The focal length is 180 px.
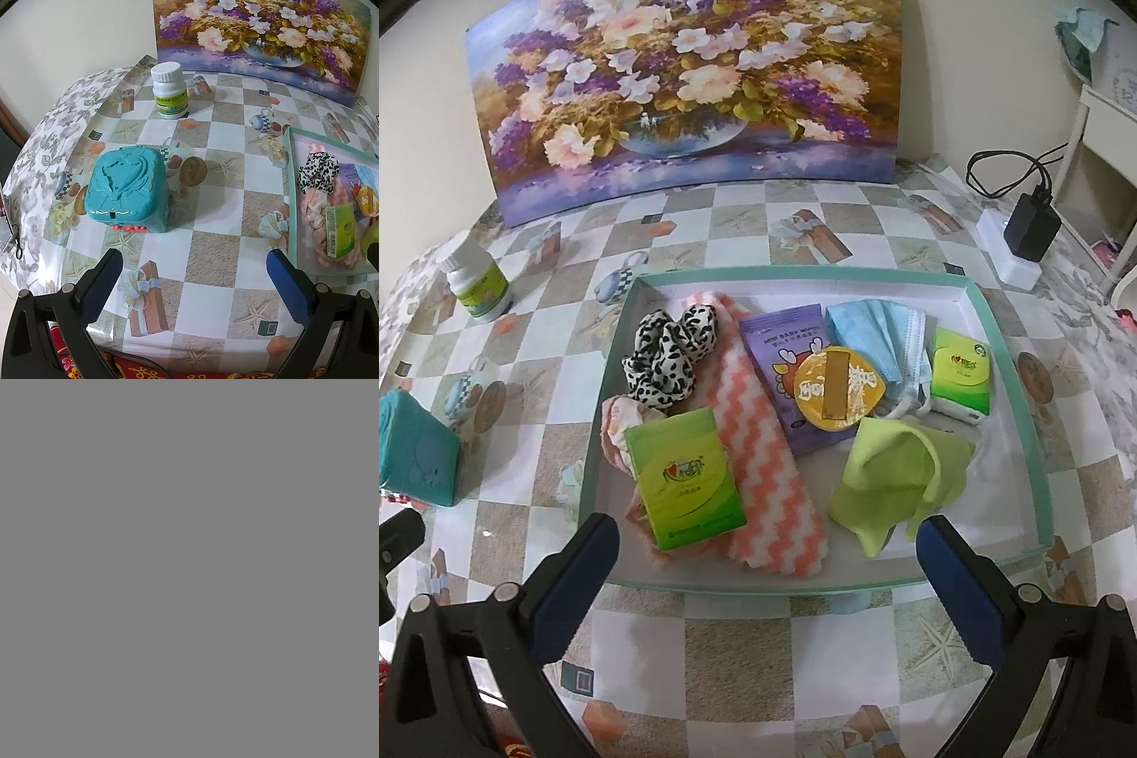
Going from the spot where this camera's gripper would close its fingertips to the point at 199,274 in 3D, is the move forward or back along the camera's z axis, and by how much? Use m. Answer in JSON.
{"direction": "forward", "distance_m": 0.074}

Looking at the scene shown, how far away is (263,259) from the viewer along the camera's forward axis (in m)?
0.203

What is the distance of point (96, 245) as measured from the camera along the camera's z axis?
0.226 metres

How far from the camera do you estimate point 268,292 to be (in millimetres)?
180

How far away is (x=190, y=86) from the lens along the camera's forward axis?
38.1 centimetres

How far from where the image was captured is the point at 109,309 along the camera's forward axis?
0.183m

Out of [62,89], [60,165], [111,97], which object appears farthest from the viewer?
[62,89]

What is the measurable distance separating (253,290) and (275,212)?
11.1 cm

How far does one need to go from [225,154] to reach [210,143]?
1.30 inches

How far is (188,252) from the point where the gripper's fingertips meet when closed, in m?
0.095

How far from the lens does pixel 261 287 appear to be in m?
0.185

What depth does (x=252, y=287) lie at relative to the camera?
187 millimetres

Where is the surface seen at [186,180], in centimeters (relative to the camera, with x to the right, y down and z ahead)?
(-0.5, -1.4, 26.4)

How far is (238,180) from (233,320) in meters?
0.193

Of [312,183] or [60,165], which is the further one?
[60,165]

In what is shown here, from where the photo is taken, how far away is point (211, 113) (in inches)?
12.94

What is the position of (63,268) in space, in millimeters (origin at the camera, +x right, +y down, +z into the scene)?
(-197, 119, 208)

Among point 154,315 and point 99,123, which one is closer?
point 154,315

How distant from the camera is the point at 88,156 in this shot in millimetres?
293

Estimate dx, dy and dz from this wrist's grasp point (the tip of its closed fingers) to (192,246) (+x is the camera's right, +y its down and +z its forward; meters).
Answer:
(0.002, 0.029, 0.091)

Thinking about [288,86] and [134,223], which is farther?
[288,86]

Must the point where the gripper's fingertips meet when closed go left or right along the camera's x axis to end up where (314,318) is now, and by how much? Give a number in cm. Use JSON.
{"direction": "right", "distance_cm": 4.6}

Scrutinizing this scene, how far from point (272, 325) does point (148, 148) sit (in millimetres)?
259

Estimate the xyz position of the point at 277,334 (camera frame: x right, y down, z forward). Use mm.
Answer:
(109, 179, 148)

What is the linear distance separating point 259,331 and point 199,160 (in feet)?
0.850

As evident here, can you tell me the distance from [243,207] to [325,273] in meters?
0.161

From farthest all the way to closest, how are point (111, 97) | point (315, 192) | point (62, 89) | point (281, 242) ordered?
point (62, 89) > point (111, 97) > point (281, 242) > point (315, 192)
